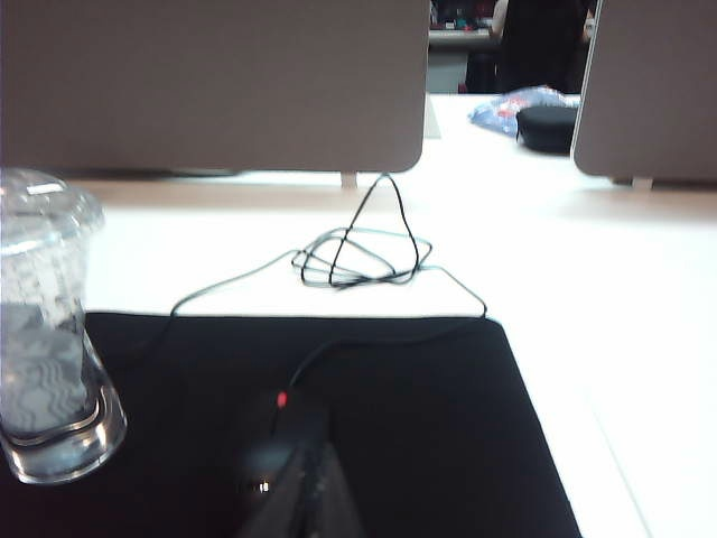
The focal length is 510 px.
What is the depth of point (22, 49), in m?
0.644
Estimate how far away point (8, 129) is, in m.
0.703
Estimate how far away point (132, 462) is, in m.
0.292
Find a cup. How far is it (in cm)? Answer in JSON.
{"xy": [63, 420], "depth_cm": 26.2}
